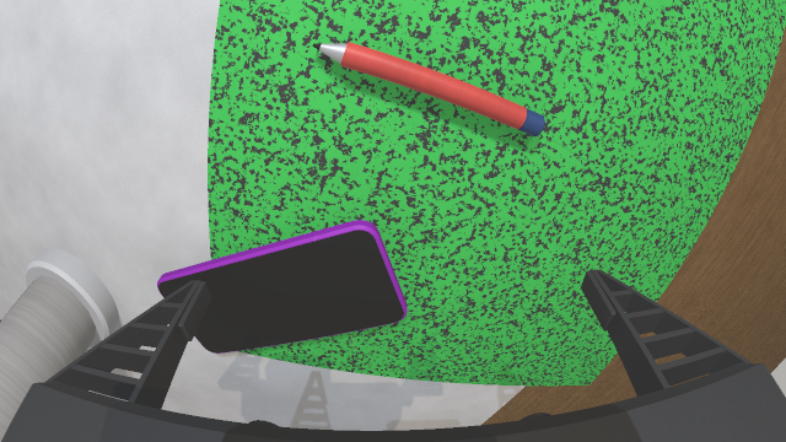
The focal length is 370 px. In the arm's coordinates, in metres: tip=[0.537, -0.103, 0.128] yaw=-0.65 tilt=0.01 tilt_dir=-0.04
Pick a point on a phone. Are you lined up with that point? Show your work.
Phone: pixel (296, 289)
Going straight down, the gripper lands at: (390, 154)
Error right in the picture ≈ -0.056 m
Error up in the picture ≈ -0.074 m
Picture right, in the arm's axes = (cos(yaw), sin(yaw)) = (cos(-0.65), sin(-0.65)) = (0.796, -0.605)
Picture up, in the arm's axes = (-sin(yaw), cos(yaw)) = (0.605, 0.796)
Move = error right × picture right + error up × picture up = -0.056 × (0.796, -0.605) + (-0.074) × (0.605, 0.796) = (-0.089, -0.025) m
Goal = tip + move = (0.537, -0.103) + (-0.089, -0.025) = (0.448, -0.128) m
Distance to move = √((-0.089)² + (-0.025)²) = 0.092 m
Lined up (within 0.02 m)? 0.092 ≥ 0.02, so no
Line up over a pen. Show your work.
Pen: pixel (434, 85)
Going straight down, the gripper lands at: (390, 154)
Error right in the picture ≈ 0.018 m
Error up in the picture ≈ 0.035 m
Picture right, in the arm's axes = (cos(yaw), sin(yaw)) = (cos(-0.65), sin(-0.65)) = (0.796, -0.605)
Picture up, in the arm's axes = (-sin(yaw), cos(yaw)) = (0.605, 0.796)
Move = error right × picture right + error up × picture up = 0.018 × (0.796, -0.605) + 0.035 × (0.605, 0.796) = (0.036, 0.017) m
Goal = tip + move = (0.537, -0.103) + (0.036, 0.017) = (0.573, -0.086) m
Distance to move = √(0.036² + 0.017²) = 0.040 m
Lined up already (within 0.02 m)? 0.040 ≥ 0.02, so no
